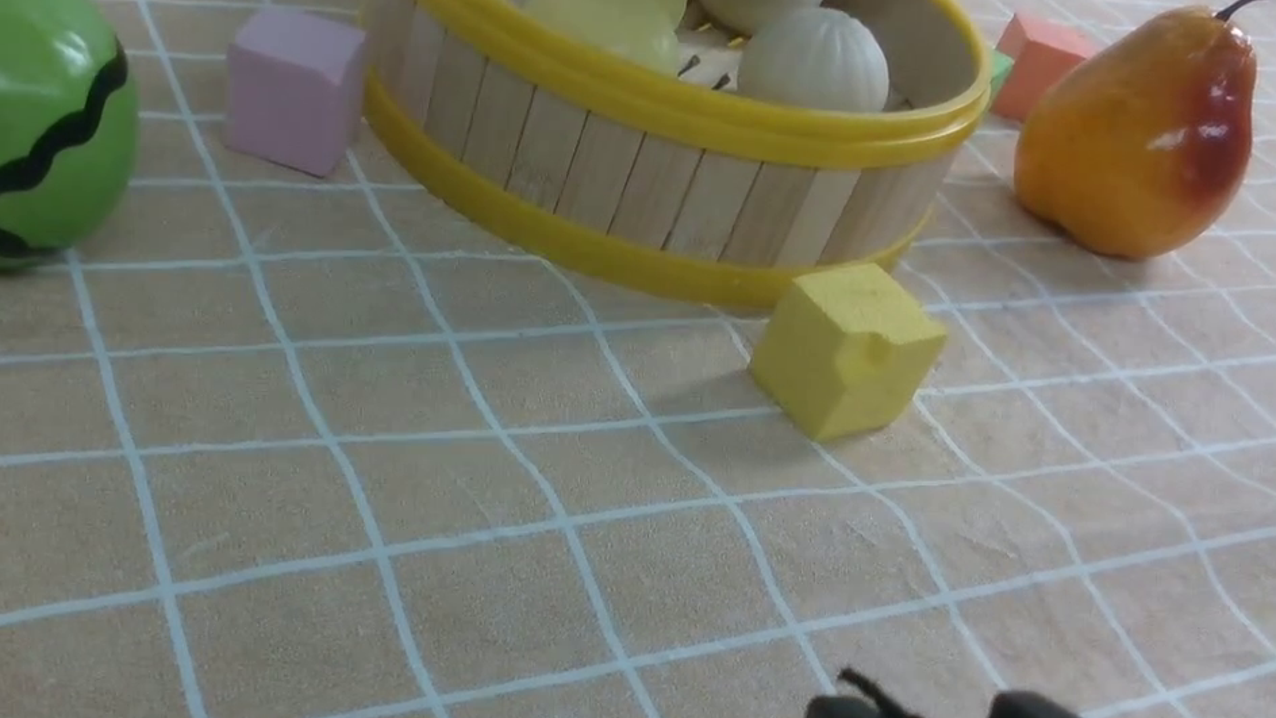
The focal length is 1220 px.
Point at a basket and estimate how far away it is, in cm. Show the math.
Location: (695, 192)
Edge pixels: (383, 143), (960, 143)
Apparent span = 960 - 383 = 577 px
Real span ≈ 17.9 cm
Distance from the camera = focal length * real span / apparent span = 1220 * 17.9 / 577 = 37.8 cm
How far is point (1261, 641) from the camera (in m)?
0.329
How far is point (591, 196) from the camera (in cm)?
36.2
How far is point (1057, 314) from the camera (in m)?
0.433
